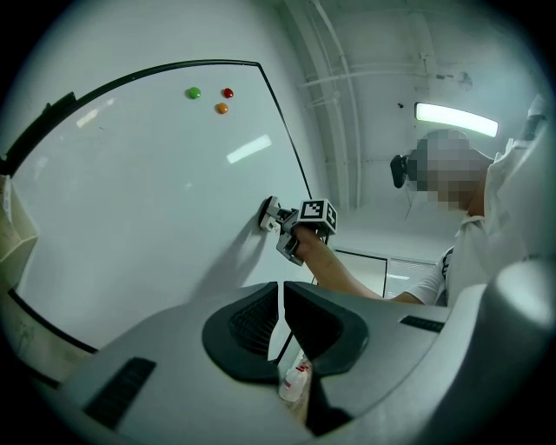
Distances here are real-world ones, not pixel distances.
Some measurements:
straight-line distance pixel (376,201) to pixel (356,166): 3 ft
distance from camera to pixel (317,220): 1 ft
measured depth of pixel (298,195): 2 ft
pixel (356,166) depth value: 7 ft
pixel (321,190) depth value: 7 ft
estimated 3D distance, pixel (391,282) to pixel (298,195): 8 ft
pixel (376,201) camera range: 8 ft
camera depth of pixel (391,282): 6 ft
